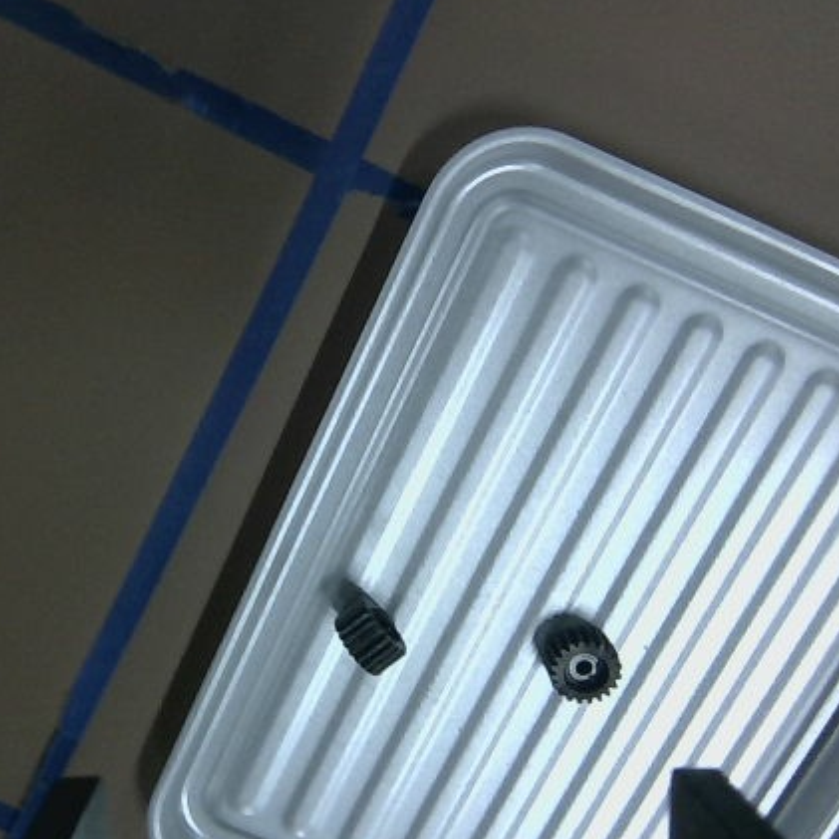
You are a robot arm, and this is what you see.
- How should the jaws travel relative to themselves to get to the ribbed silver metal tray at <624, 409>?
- right: 8.0 cm, up: 6.0 cm, forward: 12.1 cm
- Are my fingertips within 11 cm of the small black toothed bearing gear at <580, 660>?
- no
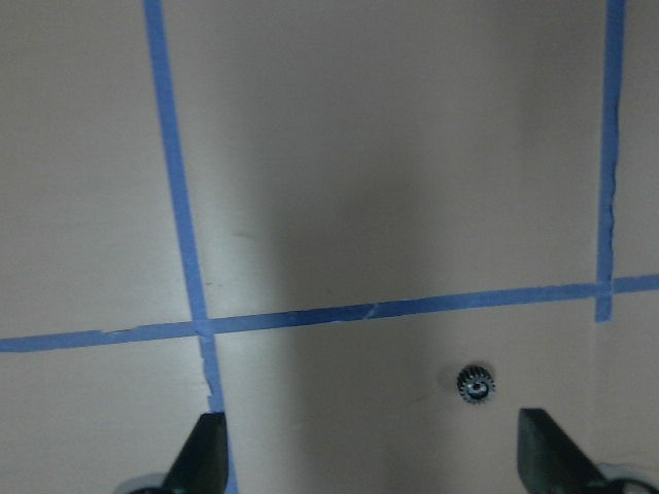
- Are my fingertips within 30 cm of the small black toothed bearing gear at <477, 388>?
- yes
